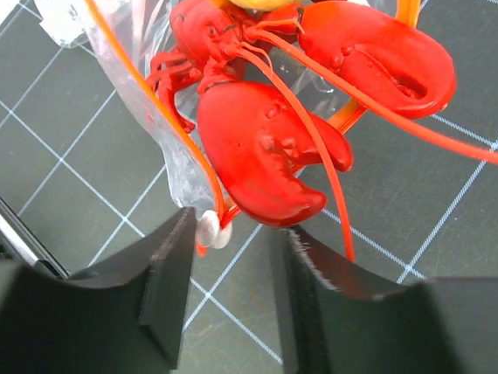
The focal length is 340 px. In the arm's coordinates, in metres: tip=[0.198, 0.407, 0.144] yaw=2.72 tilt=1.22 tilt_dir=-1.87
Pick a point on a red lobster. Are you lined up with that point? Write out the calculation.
Red lobster: pixel (258, 134)
Spot straight below the gripper: (232, 220)
Error right in the image ≈ 0.019 m
Error up in the image ≈ 0.027 m
Image right, in the arm's axes = (cos(yaw), sin(yaw)) = (cos(2.72), sin(2.72)) = (-0.912, 0.409)
Image up, in the arm's axes = (-sin(yaw), cos(yaw)) = (-0.409, -0.912)
Move = error right * image right + error up * image up = 0.019 * (-0.912, 0.409) + 0.027 * (-0.409, -0.912) = (-0.028, -0.017) m
Goal = tip + move = (0.198, 0.407) + (-0.028, -0.017) = (0.170, 0.390) m
Distance to move = sqrt((-0.028)^2 + (-0.017)^2) = 0.033 m
Lined up (within 0.02 m)? 0.033 >= 0.02, so no
